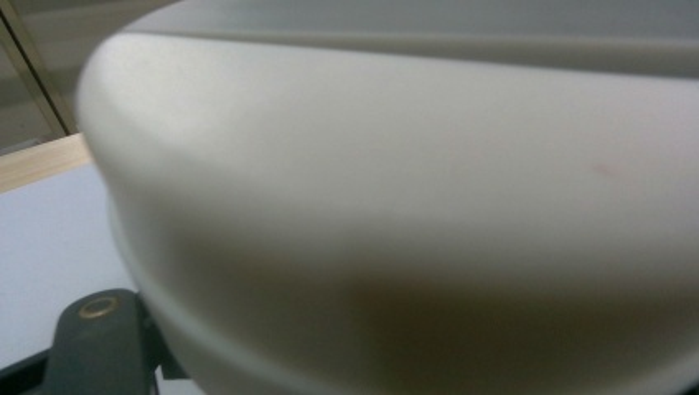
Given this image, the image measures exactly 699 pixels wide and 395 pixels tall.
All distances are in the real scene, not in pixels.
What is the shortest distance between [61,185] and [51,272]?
8.1cm

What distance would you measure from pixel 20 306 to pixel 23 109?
4.144 feet

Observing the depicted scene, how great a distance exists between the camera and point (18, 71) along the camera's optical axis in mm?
1020

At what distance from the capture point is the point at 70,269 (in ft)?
0.586

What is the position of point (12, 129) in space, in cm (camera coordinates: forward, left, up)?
(105.9, 100.5, 20.5)

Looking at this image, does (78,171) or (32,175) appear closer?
(78,171)

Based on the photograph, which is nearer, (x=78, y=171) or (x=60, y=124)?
(x=78, y=171)

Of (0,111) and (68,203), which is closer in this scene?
(68,203)

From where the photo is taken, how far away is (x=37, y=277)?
0.571ft

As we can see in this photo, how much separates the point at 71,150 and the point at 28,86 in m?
1.068

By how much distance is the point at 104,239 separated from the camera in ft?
0.640

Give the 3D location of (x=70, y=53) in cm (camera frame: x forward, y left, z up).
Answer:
(109.2, 86.1, 44.5)

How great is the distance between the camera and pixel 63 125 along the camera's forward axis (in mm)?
1151

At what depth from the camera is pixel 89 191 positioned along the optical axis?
22.6cm

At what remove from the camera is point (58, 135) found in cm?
115.2

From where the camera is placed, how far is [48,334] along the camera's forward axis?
152 millimetres

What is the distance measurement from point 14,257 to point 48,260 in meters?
0.018

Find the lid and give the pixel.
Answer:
(371, 204)
